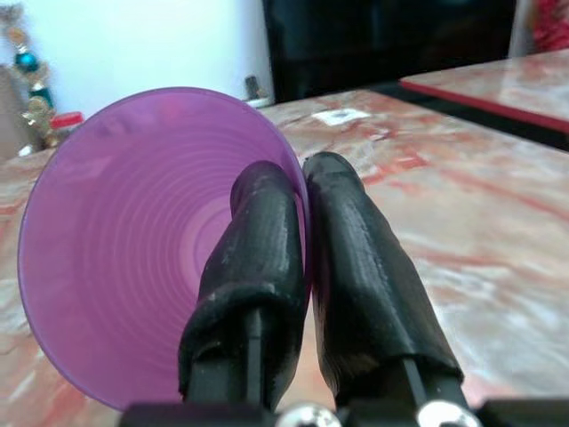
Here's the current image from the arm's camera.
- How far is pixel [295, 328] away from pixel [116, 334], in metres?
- It comes to 0.07 m.
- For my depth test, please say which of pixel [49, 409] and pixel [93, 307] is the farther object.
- The farther one is pixel [49, 409].
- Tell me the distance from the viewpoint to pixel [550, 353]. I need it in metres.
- I'd say 0.23 m.
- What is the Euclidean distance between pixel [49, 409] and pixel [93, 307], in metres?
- Looks like 0.19 m.
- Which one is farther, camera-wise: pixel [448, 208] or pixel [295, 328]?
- Pixel [448, 208] is further.
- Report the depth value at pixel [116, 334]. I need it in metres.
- I'd say 0.11 m.
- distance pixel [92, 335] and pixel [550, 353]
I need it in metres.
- 0.26 m or so.
